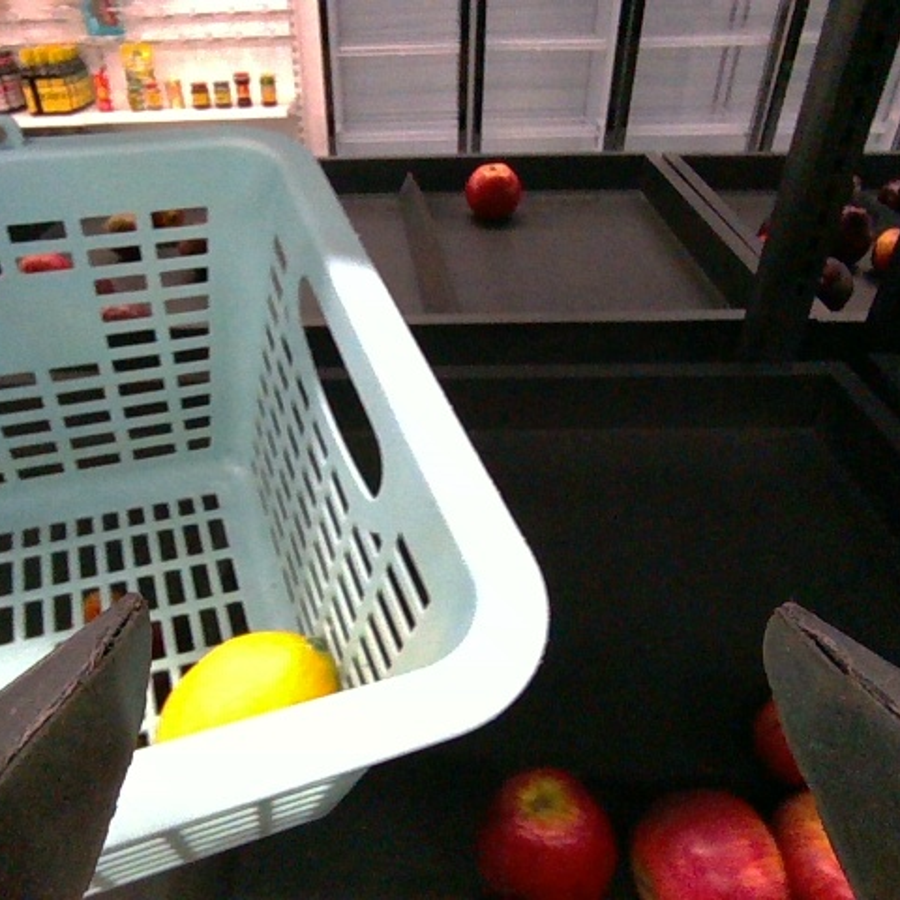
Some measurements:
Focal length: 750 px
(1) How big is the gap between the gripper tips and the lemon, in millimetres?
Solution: The lemon is 204 millimetres away.
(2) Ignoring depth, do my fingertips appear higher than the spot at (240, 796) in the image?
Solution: Yes.
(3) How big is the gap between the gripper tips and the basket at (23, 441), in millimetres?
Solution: The basket is 346 millimetres away.
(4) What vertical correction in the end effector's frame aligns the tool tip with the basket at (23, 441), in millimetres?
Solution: You'd move 114 millimetres down.
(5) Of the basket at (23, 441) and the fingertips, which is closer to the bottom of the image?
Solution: The fingertips are nearer the bottom of the image than the basket at (23, 441).
